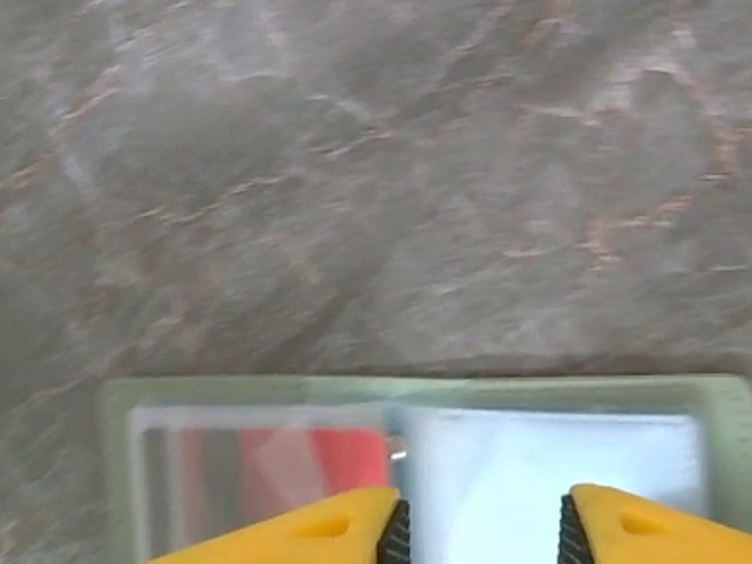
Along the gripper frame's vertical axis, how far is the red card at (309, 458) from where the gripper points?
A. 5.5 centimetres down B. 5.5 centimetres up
A. 5.5 centimetres down
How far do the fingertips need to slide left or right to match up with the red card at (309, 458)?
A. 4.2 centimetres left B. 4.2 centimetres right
A. 4.2 centimetres left
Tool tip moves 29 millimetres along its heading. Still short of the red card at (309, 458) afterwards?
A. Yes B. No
A. Yes
